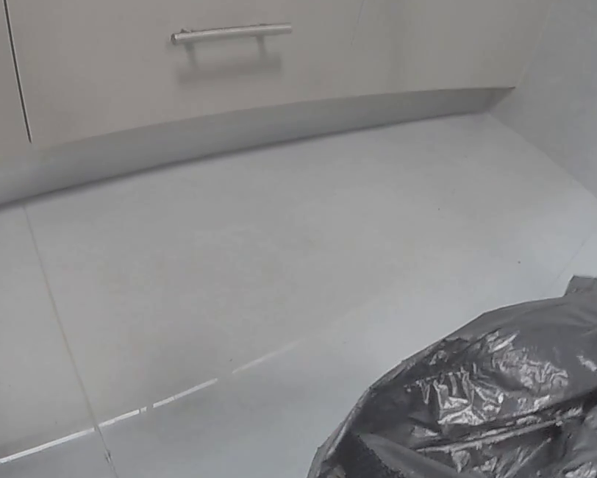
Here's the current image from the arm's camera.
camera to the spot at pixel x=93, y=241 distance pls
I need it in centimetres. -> 40.6 cm.
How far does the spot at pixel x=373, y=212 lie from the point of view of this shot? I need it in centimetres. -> 60.6 cm.
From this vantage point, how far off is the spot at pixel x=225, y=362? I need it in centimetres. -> 35.8 cm.
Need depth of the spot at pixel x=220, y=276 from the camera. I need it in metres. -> 0.430 m.
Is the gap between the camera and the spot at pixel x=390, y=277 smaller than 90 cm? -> Yes.
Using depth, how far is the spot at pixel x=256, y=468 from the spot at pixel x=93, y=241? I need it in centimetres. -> 30.8 cm.
